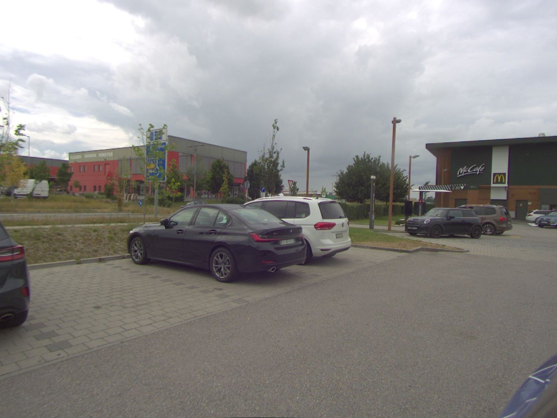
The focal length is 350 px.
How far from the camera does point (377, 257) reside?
9679 millimetres

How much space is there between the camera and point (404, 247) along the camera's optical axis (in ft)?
38.2

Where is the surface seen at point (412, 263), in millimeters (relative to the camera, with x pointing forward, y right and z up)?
(8927, 3369, -1317)

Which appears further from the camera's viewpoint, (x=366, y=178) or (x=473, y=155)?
(x=473, y=155)

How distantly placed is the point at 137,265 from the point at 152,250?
528 millimetres

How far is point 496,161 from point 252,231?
46.6m

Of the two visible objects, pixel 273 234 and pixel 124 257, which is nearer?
pixel 273 234

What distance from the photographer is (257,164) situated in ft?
69.2

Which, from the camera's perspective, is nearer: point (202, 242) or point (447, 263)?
point (202, 242)

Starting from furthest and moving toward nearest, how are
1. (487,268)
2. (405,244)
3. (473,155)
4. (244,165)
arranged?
(244,165)
(473,155)
(405,244)
(487,268)

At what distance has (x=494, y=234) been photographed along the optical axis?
64.1ft

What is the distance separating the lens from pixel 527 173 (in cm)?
4215

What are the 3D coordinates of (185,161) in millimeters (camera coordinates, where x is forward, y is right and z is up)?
(66615, -18295, 8999)

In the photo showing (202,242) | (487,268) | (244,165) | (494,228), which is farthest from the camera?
(244,165)

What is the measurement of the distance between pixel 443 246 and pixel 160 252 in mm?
9212

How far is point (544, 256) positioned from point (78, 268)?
1297 cm

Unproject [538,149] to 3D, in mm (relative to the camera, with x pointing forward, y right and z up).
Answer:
(41621, 30099, 6639)

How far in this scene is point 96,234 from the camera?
15448mm

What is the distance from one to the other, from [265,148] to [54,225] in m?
12.0

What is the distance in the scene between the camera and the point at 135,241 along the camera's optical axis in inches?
324

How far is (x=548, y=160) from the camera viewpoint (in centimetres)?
4113

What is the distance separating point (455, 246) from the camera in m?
12.3

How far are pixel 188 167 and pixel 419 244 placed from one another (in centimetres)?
4775
